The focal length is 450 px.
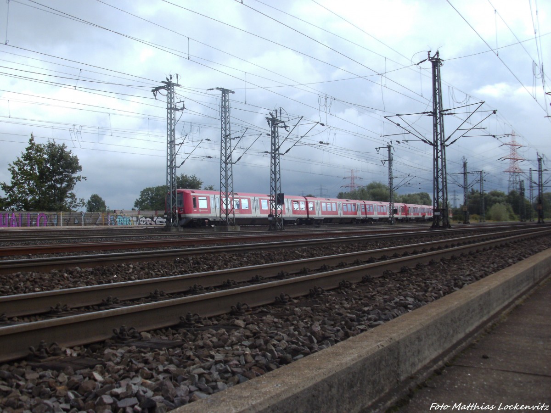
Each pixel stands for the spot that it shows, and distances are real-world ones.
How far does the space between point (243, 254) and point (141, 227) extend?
2937cm

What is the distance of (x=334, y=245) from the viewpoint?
14352mm

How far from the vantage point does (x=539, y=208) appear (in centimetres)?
5116

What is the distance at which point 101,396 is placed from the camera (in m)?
2.65

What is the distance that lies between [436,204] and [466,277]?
21.9m

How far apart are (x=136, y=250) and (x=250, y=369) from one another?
1007 cm

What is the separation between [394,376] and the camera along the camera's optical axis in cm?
322

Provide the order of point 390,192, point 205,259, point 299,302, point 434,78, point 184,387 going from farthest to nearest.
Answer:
point 390,192
point 434,78
point 205,259
point 299,302
point 184,387

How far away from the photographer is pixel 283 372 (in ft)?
8.82

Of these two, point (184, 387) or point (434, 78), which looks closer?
point (184, 387)

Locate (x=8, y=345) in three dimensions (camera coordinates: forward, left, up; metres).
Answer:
(3.68, 2.18, -1.13)

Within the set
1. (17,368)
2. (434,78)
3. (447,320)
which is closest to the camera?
(17,368)

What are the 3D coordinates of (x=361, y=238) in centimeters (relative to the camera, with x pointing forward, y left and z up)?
(1581, -302, -112)

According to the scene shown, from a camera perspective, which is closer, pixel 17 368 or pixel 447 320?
pixel 17 368

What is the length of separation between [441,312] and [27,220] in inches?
1716

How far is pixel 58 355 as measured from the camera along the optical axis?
377 centimetres

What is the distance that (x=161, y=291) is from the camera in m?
6.36

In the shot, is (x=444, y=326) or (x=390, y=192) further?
(x=390, y=192)

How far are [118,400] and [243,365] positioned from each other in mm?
994

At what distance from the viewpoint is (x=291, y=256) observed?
11250 mm

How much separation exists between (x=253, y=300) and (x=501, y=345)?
2.88 meters

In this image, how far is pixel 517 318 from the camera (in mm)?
5371

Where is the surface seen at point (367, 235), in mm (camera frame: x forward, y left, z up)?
(19250, -3910, -1245)
